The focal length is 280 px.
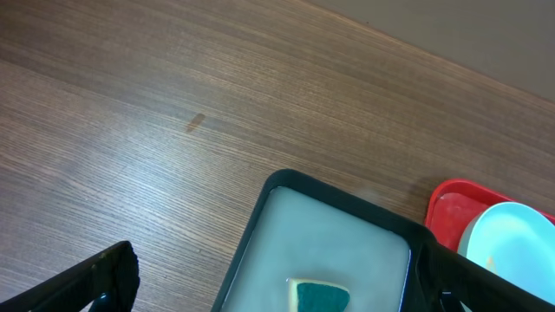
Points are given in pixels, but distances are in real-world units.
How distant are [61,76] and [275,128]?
263mm

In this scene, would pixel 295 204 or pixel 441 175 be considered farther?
pixel 441 175

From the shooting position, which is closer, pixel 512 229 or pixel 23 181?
pixel 23 181

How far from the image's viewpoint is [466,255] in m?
0.296

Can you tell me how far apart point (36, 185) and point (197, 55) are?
9.11 inches

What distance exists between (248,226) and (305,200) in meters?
0.070

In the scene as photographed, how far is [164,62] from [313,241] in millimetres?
285

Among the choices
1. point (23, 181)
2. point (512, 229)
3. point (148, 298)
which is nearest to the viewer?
point (148, 298)

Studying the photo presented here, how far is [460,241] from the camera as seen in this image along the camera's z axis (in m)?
0.316

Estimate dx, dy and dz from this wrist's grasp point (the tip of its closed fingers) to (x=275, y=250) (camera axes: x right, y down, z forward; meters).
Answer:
(-0.002, 0.064, 0.196)

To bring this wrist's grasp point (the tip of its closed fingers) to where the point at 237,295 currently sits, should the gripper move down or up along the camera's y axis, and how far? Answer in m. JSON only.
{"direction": "down", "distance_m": 0.101}

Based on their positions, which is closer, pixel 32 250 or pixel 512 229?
pixel 32 250

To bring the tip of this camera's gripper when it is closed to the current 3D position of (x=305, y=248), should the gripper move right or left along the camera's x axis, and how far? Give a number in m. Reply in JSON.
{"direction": "right", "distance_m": 0.030}

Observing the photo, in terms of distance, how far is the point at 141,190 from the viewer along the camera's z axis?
0.297 meters

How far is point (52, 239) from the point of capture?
0.269m

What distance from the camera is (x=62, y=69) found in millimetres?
335

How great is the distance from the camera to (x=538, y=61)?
378 millimetres

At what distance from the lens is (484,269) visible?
71 millimetres

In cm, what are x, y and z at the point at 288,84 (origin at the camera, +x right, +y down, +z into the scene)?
(1.4, -9.5, 37.3)

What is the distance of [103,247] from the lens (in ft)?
0.894

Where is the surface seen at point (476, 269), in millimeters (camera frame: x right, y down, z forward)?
(51, 29, 71)

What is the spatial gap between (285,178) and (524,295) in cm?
24.6

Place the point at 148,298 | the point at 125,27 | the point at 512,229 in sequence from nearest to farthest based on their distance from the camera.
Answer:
the point at 148,298, the point at 512,229, the point at 125,27

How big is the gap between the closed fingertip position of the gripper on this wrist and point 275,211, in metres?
0.211

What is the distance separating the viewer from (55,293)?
6.2 centimetres

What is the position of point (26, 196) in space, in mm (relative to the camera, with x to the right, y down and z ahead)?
(-253, 40, 280)

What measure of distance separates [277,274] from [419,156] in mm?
232
